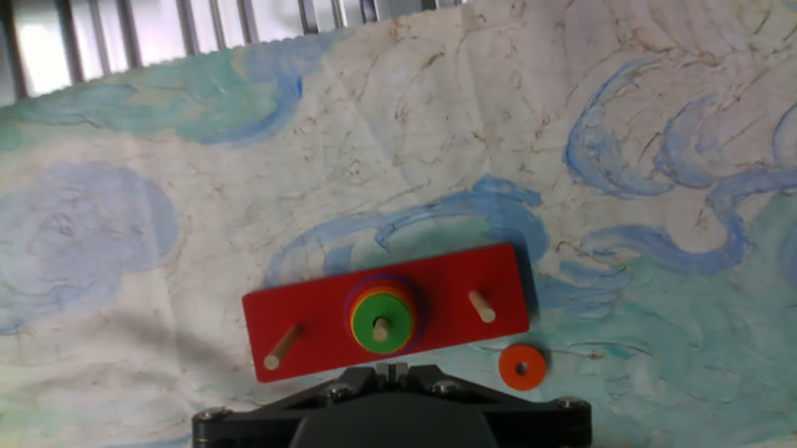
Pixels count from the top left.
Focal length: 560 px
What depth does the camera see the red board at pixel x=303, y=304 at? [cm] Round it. Roughly 36 cm.
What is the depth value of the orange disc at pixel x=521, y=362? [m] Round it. Roughly 0.37 m.
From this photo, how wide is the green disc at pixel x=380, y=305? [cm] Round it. Roughly 3 cm.
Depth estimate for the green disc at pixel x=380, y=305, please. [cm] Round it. Roughly 33 cm.
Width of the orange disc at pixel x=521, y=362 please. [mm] Roughly 30 mm.
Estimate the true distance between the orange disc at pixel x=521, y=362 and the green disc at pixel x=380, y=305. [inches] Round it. Roughly 4 in.
